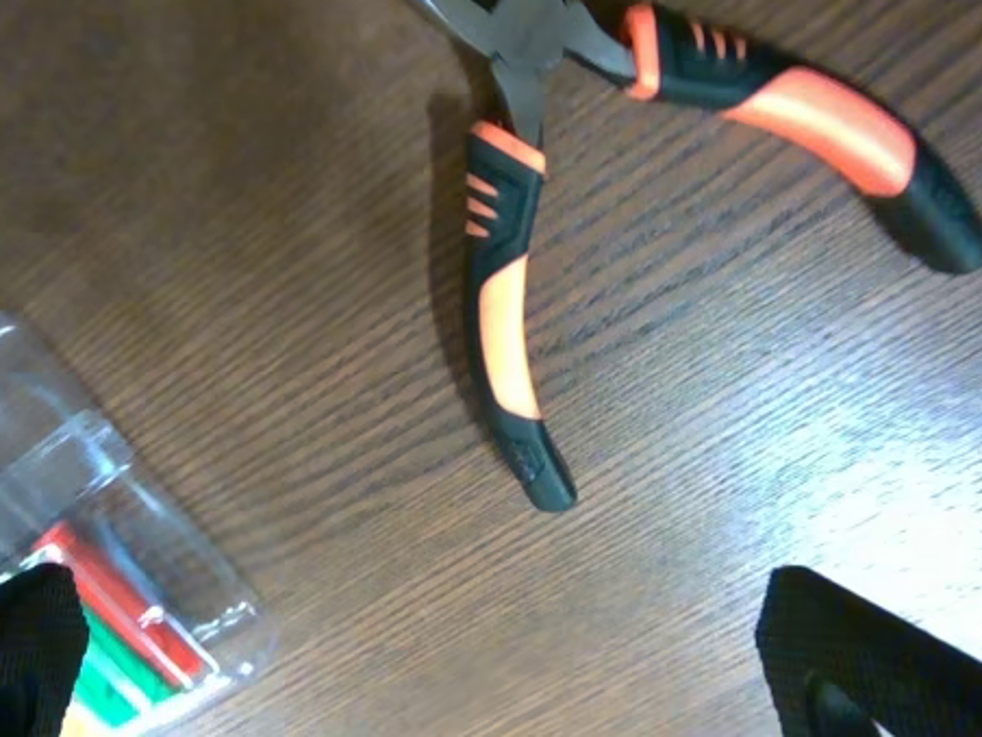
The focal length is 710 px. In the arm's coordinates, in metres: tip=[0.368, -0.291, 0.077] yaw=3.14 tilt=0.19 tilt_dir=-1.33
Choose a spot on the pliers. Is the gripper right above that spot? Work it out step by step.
Pliers: at (691, 64)
Going straight down, the gripper lands at: (434, 400)
Gap right in the picture: about 0.051 m
Gap up in the picture: about 0.076 m
Picture right, in the arm's axes = (cos(yaw), sin(yaw)) = (cos(3.14), sin(3.14)) = (-1.000, 0.002)
Picture up, in the arm's axes = (-sin(yaw), cos(yaw)) = (-0.002, -1.000)
Move = gap right * picture right + gap up * picture up = 0.051 * (-1.000, 0.002) + 0.076 * (-0.002, -1.000) = (-0.051, -0.076) m
Target = tip + move = (0.368, -0.291) + (-0.051, -0.076) = (0.317, -0.367) m
Distance to move = sqrt((-0.051)^2 + (-0.076)^2) = 0.092 m
Lined up (within 0.02 m)? 0.092 >= 0.02, so no
